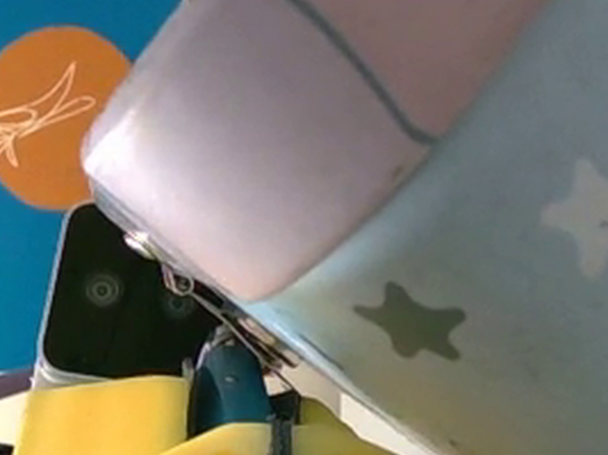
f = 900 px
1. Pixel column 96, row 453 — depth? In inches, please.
4.8 inches from the camera.
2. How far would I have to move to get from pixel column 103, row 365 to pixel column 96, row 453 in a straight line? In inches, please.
They're about 3.4 inches apart.
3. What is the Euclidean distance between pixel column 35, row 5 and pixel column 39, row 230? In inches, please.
Roughly 7.8 inches in a straight line.
